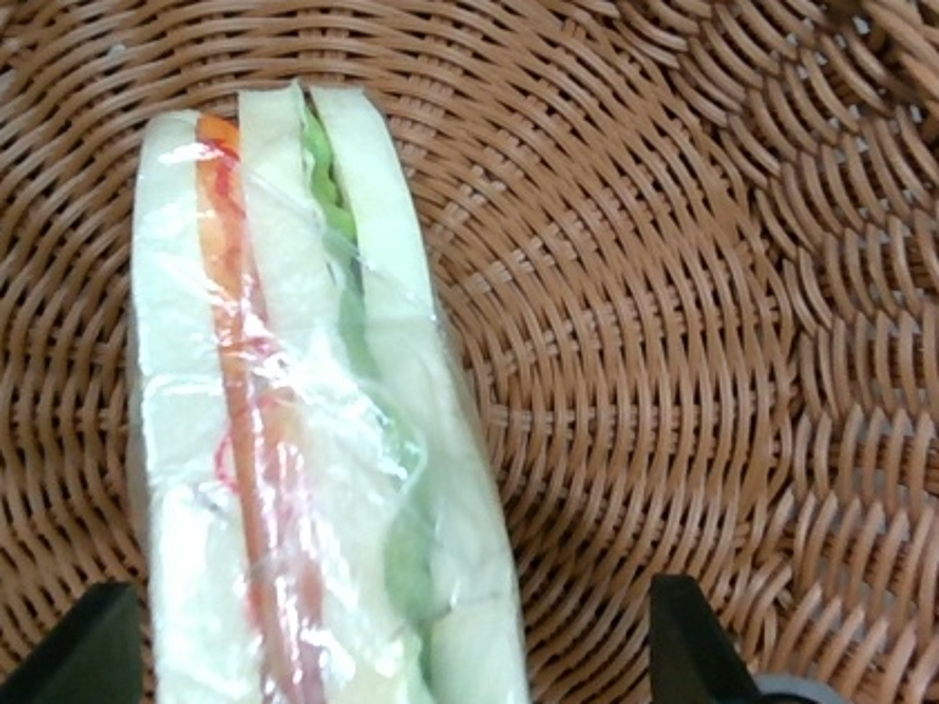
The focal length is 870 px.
Input: Is a rightward sweep from the image centre the one that risks meeting the reddish-brown wicker basket at x=738, y=170?
Output: Yes
Input: Starting from the centre of the picture, which direction leads away from the sandwich at x=314, y=465, left or right?
Output: Right
